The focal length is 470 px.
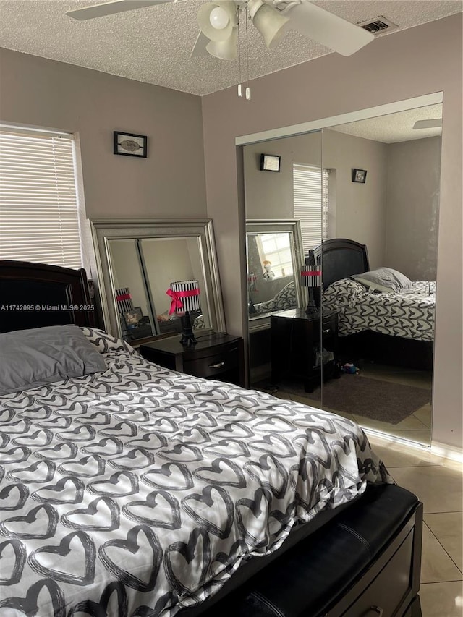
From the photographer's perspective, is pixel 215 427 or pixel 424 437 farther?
pixel 424 437

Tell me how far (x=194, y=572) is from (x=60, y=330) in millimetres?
1892

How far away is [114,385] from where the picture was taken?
240cm

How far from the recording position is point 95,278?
3.37 metres

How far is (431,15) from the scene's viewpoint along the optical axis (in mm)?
2654

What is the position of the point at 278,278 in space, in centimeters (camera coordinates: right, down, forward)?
(38, -24, 383)

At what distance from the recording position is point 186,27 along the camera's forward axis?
2.67 m

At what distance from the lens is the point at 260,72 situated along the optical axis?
3.49m

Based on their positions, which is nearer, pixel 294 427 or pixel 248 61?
pixel 294 427

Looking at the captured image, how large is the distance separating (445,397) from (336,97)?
209 cm

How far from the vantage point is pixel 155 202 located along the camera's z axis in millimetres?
3744

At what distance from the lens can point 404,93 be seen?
9.50 feet

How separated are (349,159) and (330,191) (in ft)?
0.81

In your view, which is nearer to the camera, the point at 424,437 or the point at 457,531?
the point at 457,531

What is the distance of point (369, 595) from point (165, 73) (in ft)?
11.0

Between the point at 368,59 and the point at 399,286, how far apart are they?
1.45 meters

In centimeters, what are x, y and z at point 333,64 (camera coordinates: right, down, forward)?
(68, -163, 317)

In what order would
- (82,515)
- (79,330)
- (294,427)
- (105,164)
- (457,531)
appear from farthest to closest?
(105,164) → (79,330) → (457,531) → (294,427) → (82,515)

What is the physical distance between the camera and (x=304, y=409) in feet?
6.34

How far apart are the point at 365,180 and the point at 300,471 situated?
87.8 inches

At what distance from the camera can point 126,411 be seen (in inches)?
79.0

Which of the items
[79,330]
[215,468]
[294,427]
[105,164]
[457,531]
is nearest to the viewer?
[215,468]

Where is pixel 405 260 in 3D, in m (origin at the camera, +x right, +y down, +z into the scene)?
(1.11, -0.31, 3.04)
